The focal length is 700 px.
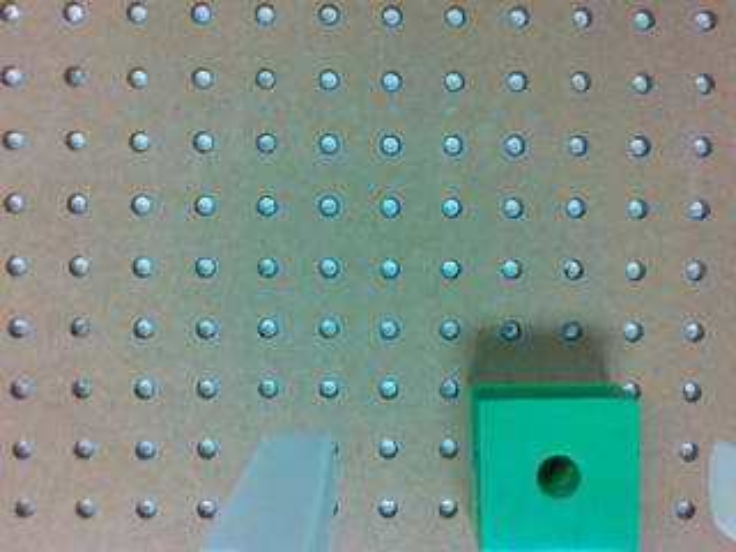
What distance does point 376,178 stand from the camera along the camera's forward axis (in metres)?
0.29

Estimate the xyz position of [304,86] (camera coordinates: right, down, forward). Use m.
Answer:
(-0.026, -0.076, 0.285)

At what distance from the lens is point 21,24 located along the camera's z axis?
282mm

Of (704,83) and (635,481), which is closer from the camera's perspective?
(635,481)

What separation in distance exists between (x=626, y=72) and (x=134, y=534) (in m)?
0.28

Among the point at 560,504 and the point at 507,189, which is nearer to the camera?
the point at 560,504

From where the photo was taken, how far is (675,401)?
29.8cm

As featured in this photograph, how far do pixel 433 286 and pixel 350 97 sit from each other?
0.08m

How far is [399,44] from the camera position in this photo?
28.5 cm

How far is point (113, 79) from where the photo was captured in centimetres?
28.4

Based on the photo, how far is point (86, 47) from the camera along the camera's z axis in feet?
0.93

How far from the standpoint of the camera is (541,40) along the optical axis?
11.23 inches

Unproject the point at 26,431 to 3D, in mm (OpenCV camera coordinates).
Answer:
(-142, 65, 294)

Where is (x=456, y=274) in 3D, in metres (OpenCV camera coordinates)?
(0.036, 0.000, 0.293)

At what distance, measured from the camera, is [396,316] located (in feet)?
0.96

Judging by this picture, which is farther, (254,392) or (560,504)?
(254,392)

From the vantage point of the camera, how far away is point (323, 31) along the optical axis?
0.931ft

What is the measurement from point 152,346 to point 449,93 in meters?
0.16

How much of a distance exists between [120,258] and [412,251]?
119mm

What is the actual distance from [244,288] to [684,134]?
0.623ft

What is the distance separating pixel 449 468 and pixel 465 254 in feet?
0.30
